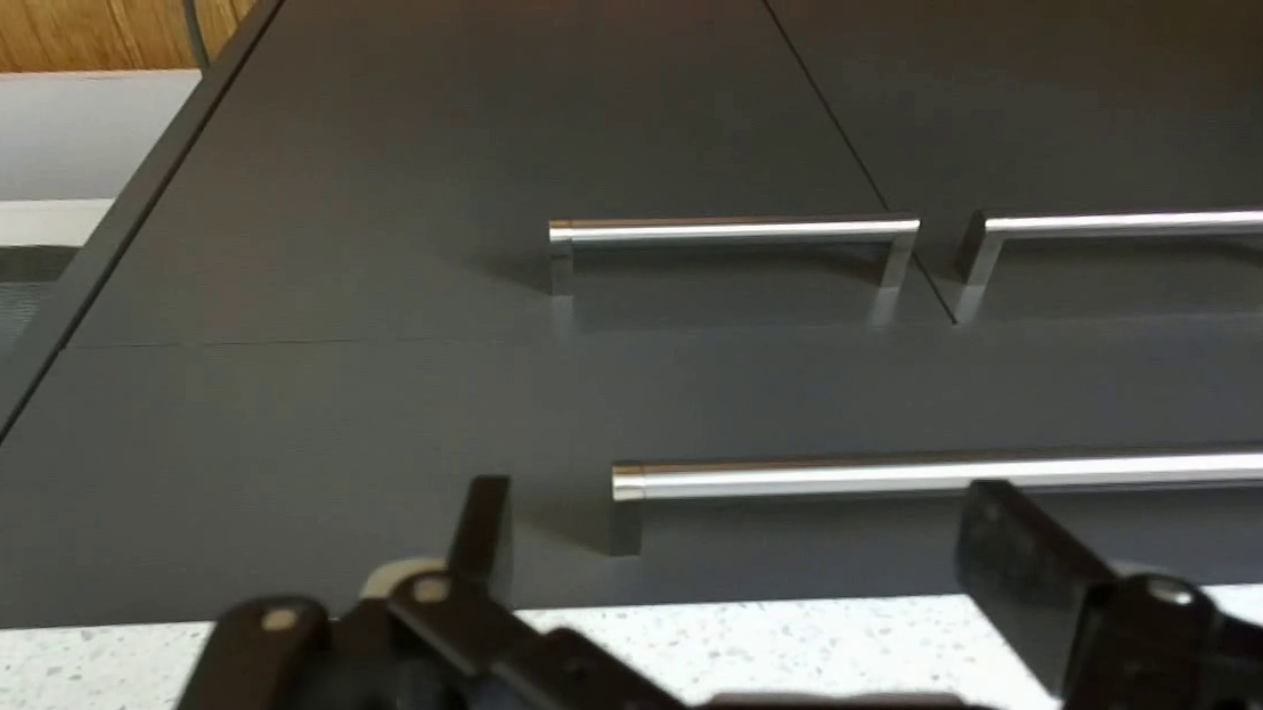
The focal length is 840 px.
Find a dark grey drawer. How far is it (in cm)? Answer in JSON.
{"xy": [429, 127], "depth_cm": 54.2}
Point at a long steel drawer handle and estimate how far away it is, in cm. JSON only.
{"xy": [1260, 220], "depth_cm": 39.0}
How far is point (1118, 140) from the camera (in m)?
0.514
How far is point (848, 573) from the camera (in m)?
0.307
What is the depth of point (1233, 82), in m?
0.568
